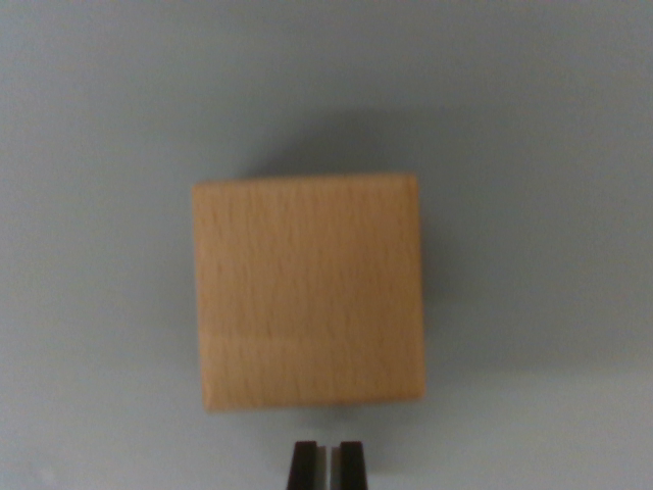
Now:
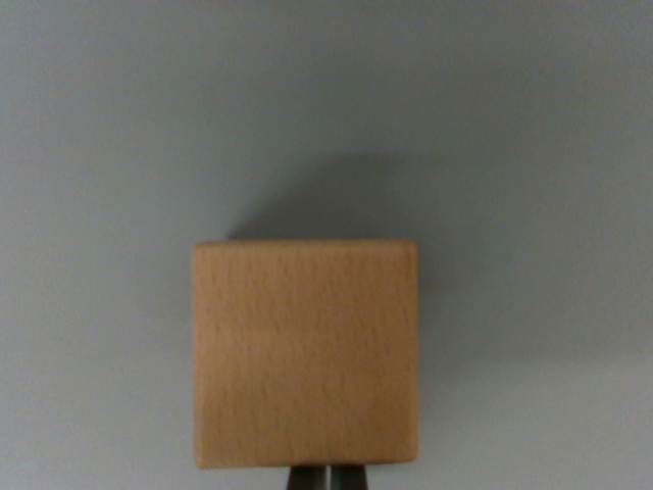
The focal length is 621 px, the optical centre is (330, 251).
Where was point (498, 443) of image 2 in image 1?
[494, 248]
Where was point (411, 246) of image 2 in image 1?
moved
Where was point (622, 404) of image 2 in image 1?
[621, 209]
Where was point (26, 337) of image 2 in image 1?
[16, 129]
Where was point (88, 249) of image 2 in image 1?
[79, 40]
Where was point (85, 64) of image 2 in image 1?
out of view
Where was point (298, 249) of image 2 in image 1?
moved
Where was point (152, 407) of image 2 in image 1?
[145, 205]
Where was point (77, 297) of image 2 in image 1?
[68, 89]
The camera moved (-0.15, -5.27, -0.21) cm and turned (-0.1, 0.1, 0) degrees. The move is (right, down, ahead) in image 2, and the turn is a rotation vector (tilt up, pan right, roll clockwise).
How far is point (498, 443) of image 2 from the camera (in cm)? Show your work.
Match in image 1: (494, 248)
Lens distortion: small
With the camera's turn undone = (494, 248) rotated by (0.1, -0.1, 0) degrees = (493, 247)
Shift in y = 247 - 443 = -196 px
Pixels from centre = 247 - 251 = -4 px
Depth = (focal length * move down - pixels from centre * move ahead) / shift = (621 * (-5.27) - (-4) * (-0.21)) / (-196) = (-3272.67 - 0.84) / (-196) = -3273.51 / (-196) = 16.7 cm
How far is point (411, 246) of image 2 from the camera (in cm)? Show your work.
Match in image 1: it moved, so can't triangulate
Estimated depth: about 11.9 cm
